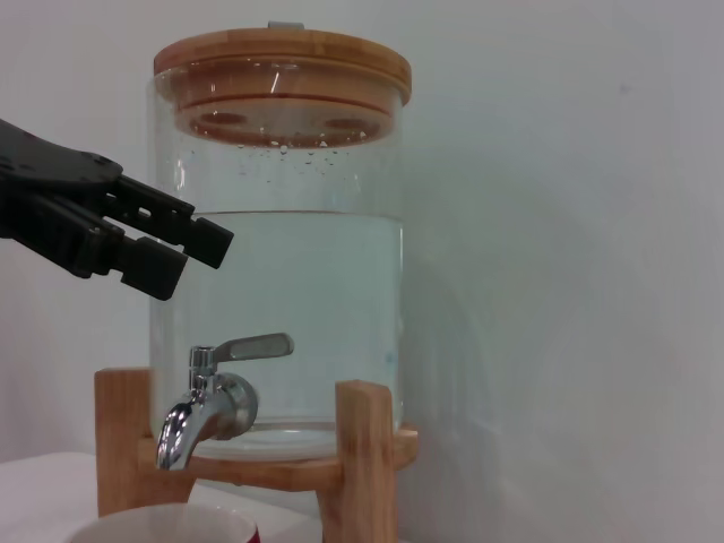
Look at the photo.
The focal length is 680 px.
> What distance is pixel (23,397) from the camera at?
878 millimetres.
> Give me the depth of the faucet at pixel (209,396).
331 millimetres.
> Compute the depth difference, pixel (535,382) minus pixel (252,252).
104 millimetres.
> the camera and pixel (306,157) more than 160 millimetres apart? (yes/no)
Yes.
> If you measured from the camera, would pixel (511,53) or pixel (281,439) be closer?
Pixel (281,439).
> does the camera sit more than 100 millimetres from pixel (286,488)
(yes/no)
Yes.
> Give me the direct distance from the faucet at pixel (209,396) to pixel (535,382).
229 millimetres.
